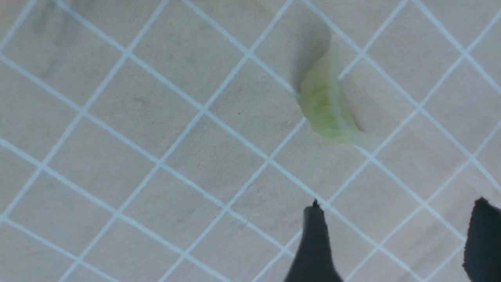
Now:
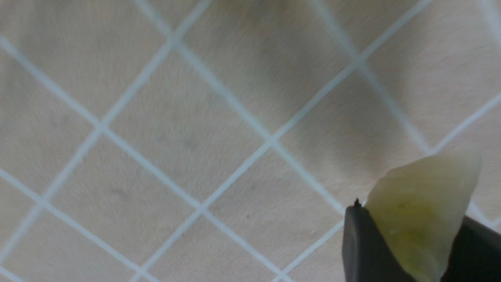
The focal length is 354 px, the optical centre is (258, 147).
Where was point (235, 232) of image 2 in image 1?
[230, 128]
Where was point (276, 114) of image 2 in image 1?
[250, 32]
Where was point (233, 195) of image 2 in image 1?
[225, 98]
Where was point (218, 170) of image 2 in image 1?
[213, 80]
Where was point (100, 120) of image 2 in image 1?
[126, 47]
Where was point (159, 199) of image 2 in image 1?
[173, 106]
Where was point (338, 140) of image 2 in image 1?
[295, 48]
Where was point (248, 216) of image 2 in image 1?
[238, 114]
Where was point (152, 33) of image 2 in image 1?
out of view
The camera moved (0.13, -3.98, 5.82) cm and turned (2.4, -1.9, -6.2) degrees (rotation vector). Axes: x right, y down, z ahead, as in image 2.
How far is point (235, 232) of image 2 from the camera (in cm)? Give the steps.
In image 1: (230, 128)
Lens distortion: small
Corrected for the turn = (230, 128) rotated by (-2.4, 1.9, 6.2) degrees = (243, 141)
Shift in y = 141 − 232 = -91 px
Pixels from centre = 141 − 147 = -6 px
Depth = (focal length × move down − pixels from centre × move ahead) ÷ shift = (354 × (-3.98) − (-6) × 5.82) ÷ (-91) = (-1408.92 − (-34.92)) ÷ (-91) = -1374 ÷ (-91) = 15.1 cm
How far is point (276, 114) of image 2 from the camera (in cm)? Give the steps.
In image 1: (250, 32)
Lens distortion: small
Corrected for the turn = (250, 32) rotated by (-2.4, 1.9, 6.2) degrees = (273, 49)
Shift in y = 49 − 114 = -65 px
Pixels from centre = 49 − 147 = -98 px
Depth = (focal length × move down − pixels from centre × move ahead) ÷ shift = (354 × (-3.98) − (-98) × 5.82) ÷ (-65) = (-1408.92 − (-570.36)) ÷ (-65) = -838.56 ÷ (-65) = 12.9 cm
